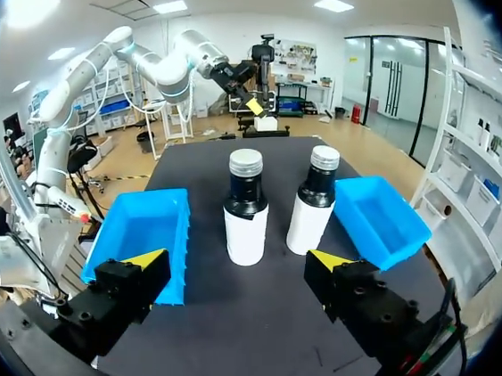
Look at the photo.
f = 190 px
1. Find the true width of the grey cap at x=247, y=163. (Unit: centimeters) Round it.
about 4 cm
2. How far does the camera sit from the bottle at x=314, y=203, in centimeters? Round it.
about 26 cm
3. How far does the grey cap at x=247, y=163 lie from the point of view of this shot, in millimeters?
about 210 mm
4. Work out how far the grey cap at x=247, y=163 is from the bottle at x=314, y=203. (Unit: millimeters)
about 119 mm
